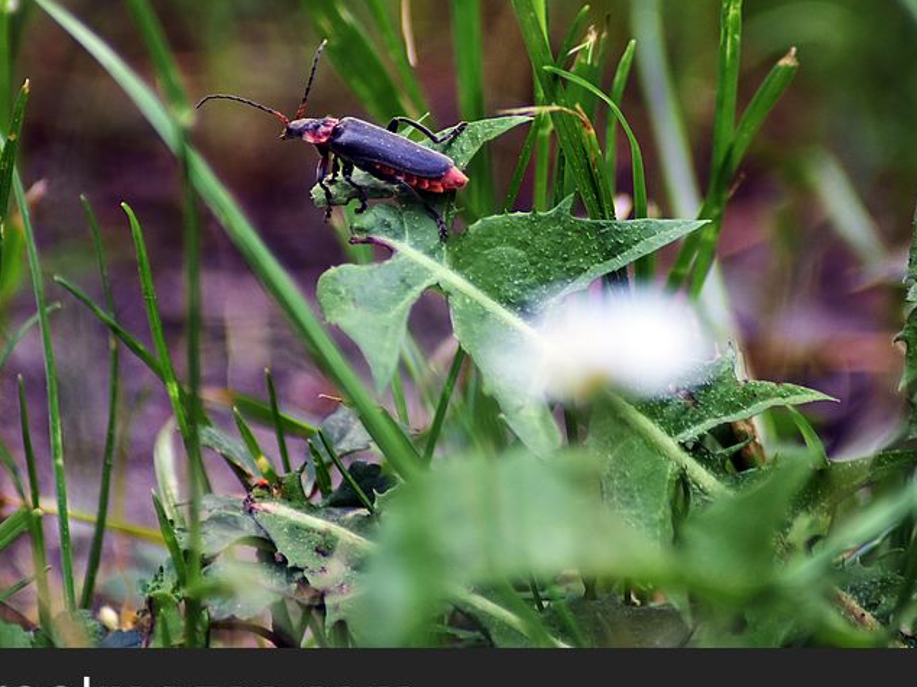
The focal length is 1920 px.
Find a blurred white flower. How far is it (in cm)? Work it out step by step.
Location: (615, 344)
Edge pixels: (525, 353), (705, 336)
Size in pixels = √((705 - 525)² + (353 - 336)²) = 181 px
Actual size ≈ 1.3 cm
Distance from the camera = focal length × actual size / size in pixels = 1920 × 1.3 / 181 = 13.8 cm
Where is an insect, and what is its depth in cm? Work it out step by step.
Location: (369, 151)
Edge pixels: (207, 96), (462, 185)
Size in pixels = √((462 - 207)² + (185 - 96)²) = 270 px
Actual size ≈ 2.1 cm
Distance from the camera = focal length × actual size / size in pixels = 1920 × 2.1 / 270 = 14.9 cm
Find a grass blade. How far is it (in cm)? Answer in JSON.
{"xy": [195, 172], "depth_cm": 13.8}
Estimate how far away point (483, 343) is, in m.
0.137
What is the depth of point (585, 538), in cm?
10.8
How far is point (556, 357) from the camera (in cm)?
13.7
